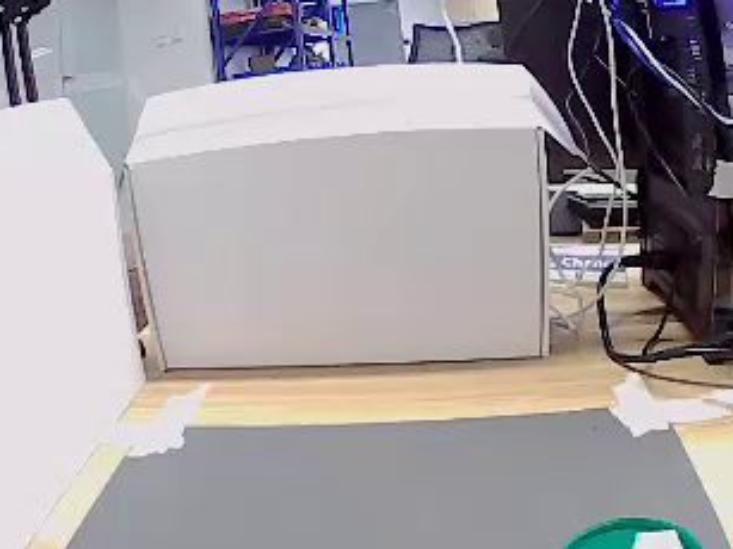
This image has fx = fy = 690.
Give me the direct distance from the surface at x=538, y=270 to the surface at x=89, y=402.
Just about 0.366 meters.
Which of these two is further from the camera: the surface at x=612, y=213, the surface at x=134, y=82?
the surface at x=134, y=82
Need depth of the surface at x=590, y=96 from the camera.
Somewhere near 0.637 meters.
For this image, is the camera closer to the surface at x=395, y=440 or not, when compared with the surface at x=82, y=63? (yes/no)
Yes.
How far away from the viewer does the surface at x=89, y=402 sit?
Approximately 0.473 meters.
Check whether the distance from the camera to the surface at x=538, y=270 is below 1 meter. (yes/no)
Yes.
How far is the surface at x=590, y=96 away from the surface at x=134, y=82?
Best guess: 4.196 meters.
